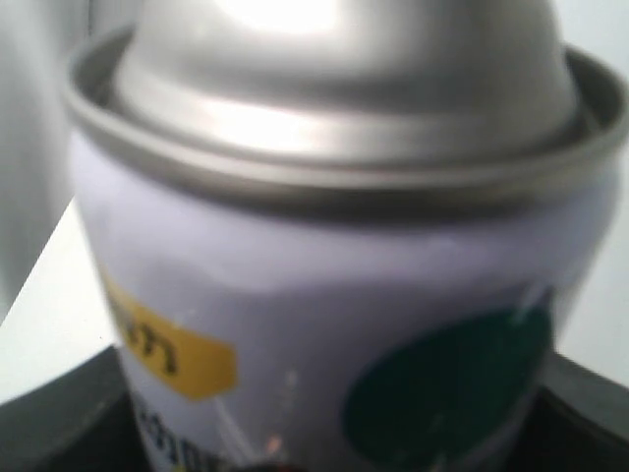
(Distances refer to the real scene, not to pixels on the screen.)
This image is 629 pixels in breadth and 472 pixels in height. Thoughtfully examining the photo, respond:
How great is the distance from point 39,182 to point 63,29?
0.721ft

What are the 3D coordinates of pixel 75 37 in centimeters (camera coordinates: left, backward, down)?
(29.2, -60.1, -21.7)

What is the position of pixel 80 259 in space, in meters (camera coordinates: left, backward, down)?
(0.215, -0.450, 0.041)

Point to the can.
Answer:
[324,296]

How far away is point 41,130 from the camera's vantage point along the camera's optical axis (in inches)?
25.50

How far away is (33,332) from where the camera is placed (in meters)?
0.482

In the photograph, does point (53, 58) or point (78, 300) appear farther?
point (53, 58)

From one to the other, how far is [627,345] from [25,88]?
674 mm

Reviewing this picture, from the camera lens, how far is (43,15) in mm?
571

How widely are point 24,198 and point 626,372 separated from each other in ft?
2.436

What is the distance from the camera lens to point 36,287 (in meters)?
0.505

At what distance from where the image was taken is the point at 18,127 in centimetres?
63.1

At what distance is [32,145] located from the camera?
0.653 m

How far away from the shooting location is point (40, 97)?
623 millimetres

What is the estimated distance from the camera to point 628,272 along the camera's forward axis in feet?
0.520

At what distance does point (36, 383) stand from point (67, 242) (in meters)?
0.132
